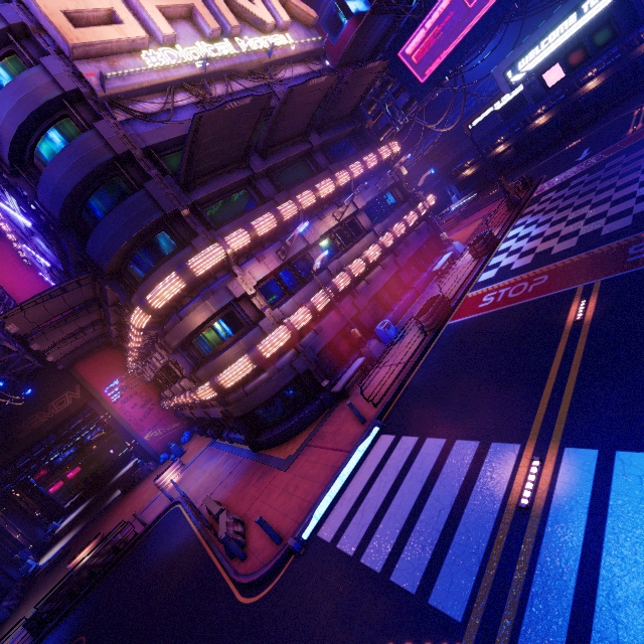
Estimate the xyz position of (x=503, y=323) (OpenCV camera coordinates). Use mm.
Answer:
(6927, 58, 12281)

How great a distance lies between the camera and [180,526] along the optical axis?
16375mm

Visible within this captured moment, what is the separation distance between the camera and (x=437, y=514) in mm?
7375

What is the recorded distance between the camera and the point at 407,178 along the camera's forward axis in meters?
54.2

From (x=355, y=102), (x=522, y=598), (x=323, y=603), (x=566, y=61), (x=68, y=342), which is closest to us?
(x=522, y=598)

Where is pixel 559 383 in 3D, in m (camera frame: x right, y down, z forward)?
(6.03, 1.57, 8.16)

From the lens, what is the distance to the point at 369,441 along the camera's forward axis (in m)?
11.5

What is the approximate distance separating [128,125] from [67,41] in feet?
9.80

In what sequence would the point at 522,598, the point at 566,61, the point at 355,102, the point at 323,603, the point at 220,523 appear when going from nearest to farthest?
the point at 522,598 < the point at 323,603 < the point at 566,61 < the point at 220,523 < the point at 355,102

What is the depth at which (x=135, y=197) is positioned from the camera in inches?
545

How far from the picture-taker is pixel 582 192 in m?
18.3

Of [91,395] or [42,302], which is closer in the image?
[42,302]

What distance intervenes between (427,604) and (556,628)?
214 cm

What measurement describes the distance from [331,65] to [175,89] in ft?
162

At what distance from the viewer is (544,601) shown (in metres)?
4.93

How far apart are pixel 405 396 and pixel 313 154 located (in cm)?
1606

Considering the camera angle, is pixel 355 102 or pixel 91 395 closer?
pixel 355 102

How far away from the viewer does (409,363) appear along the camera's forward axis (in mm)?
14258

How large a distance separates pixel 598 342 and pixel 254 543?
1194 cm

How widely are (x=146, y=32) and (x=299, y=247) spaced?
1171cm

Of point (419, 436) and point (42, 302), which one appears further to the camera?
point (42, 302)

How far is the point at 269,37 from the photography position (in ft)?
61.3

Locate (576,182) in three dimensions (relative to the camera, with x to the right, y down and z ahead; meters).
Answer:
(16.19, -8.88, 20.52)
